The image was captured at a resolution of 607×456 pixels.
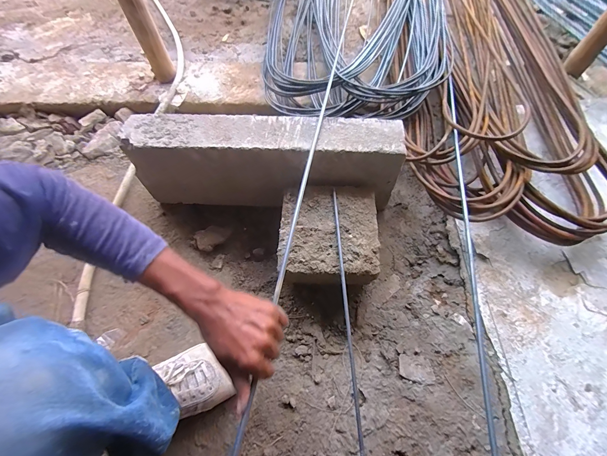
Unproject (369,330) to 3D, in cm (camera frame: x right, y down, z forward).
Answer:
(14.0, 21.8, 59.3)

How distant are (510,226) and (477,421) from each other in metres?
0.419

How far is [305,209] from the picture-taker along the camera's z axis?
1.949 feet

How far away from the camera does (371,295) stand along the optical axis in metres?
0.626

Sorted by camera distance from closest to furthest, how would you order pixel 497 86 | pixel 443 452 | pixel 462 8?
1. pixel 443 452
2. pixel 497 86
3. pixel 462 8

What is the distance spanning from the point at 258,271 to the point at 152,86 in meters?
0.770

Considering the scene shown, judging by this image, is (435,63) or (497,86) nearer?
(435,63)

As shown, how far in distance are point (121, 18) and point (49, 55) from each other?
0.349m

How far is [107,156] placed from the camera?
85.7 centimetres

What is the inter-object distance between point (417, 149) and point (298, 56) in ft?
2.250

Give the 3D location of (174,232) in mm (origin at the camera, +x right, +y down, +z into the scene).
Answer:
(-321, 10, 697)

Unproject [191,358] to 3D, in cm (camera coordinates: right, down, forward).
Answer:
(-20.0, 23.3, 49.9)

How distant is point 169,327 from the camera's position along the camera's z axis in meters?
0.578

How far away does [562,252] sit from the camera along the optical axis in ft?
2.028

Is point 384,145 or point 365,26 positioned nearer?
point 384,145

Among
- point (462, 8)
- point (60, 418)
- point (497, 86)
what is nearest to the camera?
point (60, 418)

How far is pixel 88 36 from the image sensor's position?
1187 millimetres

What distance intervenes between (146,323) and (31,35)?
1443 millimetres

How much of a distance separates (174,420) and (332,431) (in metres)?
0.290

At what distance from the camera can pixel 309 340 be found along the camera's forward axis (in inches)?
23.14

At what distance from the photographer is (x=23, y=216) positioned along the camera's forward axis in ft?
0.887

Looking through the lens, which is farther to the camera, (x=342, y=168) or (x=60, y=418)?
(x=342, y=168)

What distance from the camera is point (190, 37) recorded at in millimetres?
1168
